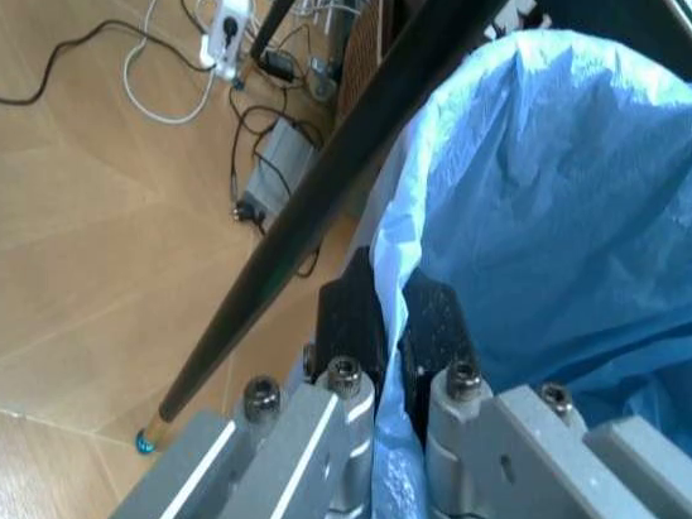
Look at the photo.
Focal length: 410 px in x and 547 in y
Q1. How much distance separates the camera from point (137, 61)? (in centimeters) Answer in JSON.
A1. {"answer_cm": 101.7}

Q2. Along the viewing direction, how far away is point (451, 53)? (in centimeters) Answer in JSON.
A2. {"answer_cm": 30.5}

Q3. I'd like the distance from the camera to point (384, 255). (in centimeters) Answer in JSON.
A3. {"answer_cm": 11.7}

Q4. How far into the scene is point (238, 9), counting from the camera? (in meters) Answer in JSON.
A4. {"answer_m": 1.076}

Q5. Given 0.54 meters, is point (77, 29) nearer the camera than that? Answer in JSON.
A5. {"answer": false}

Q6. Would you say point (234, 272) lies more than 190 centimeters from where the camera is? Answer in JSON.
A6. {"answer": false}

